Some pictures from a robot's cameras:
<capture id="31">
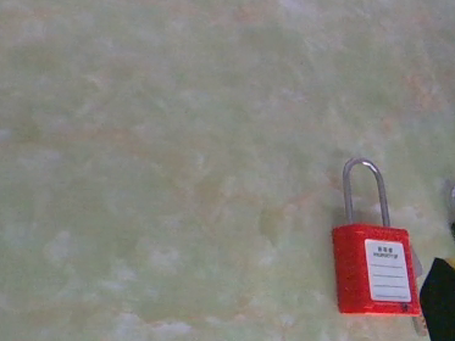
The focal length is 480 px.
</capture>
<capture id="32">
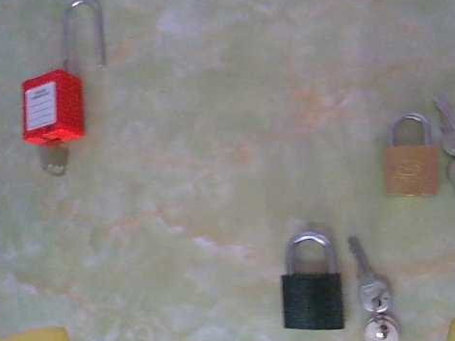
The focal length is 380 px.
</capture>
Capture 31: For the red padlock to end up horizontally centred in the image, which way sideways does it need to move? left
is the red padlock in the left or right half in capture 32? left
